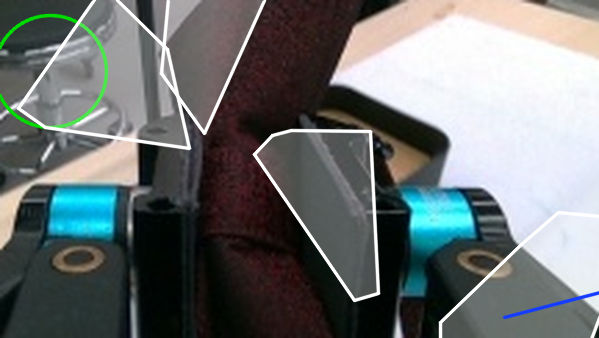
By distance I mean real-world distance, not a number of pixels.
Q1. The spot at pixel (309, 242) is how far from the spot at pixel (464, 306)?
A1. 1.4 inches.

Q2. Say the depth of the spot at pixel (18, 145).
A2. 53.9 inches.

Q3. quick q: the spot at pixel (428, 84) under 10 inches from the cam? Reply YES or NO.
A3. NO.

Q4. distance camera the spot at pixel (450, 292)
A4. 2.8 inches.

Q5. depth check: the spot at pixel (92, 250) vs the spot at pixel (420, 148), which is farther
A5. The spot at pixel (420, 148).

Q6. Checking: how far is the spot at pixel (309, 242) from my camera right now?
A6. 3.9 inches.

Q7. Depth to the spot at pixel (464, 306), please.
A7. 2.7 inches.

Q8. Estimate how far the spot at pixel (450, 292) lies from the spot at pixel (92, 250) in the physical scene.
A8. 1.6 inches.

